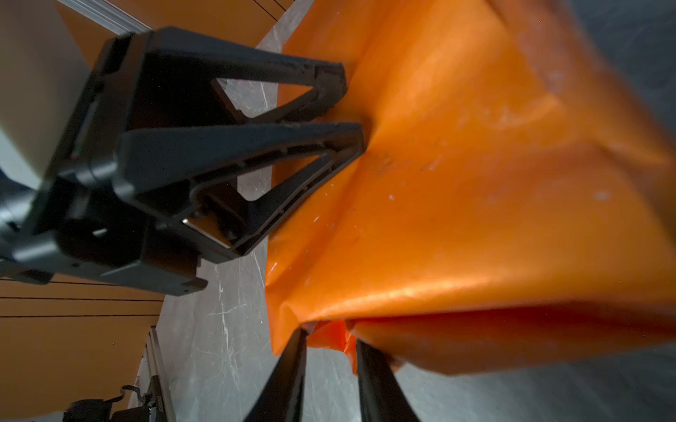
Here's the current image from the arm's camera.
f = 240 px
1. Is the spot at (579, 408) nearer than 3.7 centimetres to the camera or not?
no
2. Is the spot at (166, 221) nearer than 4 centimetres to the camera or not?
no
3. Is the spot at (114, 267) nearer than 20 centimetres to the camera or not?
yes
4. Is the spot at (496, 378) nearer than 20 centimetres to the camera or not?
yes
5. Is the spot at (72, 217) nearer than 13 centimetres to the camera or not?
yes
